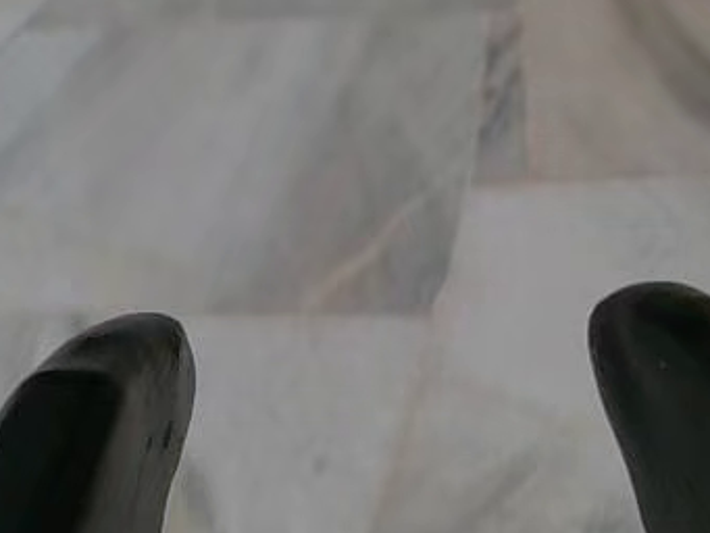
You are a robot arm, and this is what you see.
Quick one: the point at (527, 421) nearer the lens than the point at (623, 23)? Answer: Yes
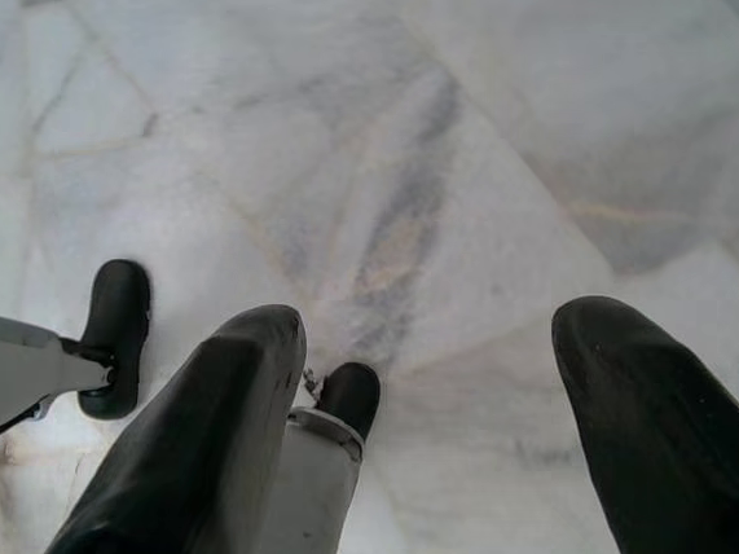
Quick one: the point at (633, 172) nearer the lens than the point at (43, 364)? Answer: No
